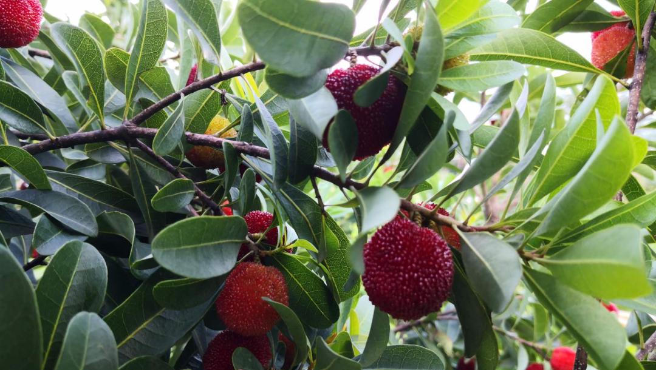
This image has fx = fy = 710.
To pick up the ripe red fruit located at (407, 270), how wide is it across?
a: 1.1 in
b: 2.0 in
a
the glossy green leaf located at (68, 292), width
Measure in inches.
0.7 in.
Estimate the distance that separates the ripe red fruit located at (407, 270) and the green leaf located at (532, 51).
a: 2.2 in
b: 4.6 in
b
